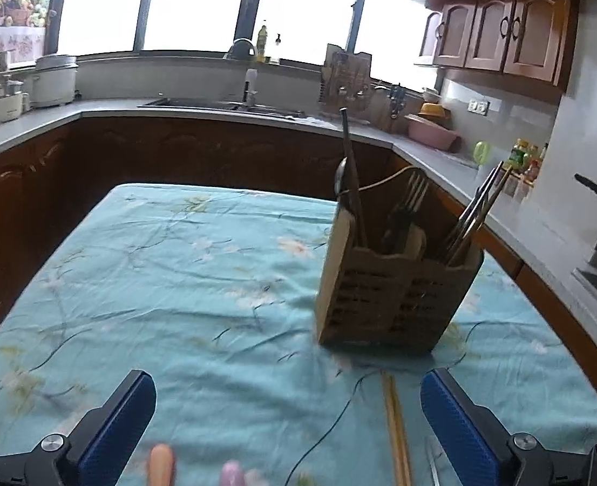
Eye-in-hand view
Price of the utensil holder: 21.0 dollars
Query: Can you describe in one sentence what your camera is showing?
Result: Your camera shows a kitchen with a table covered in a floral light blue cloth, on which a brown holder full of utensils stands near a pair of chopsticks, with counters, a sink and windows behind.
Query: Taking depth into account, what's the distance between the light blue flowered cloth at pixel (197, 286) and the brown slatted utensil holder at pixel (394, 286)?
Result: 22.3 cm
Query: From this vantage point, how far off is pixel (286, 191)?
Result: 149.5 cm
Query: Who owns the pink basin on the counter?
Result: The photo can't tell me.
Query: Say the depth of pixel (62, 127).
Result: 107.4 cm
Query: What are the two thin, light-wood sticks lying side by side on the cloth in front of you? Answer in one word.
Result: Chopsticks
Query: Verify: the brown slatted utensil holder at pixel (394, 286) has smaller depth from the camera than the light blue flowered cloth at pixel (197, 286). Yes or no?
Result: yes
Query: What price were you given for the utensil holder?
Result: The utensil holder's price is 21.0 dollars.
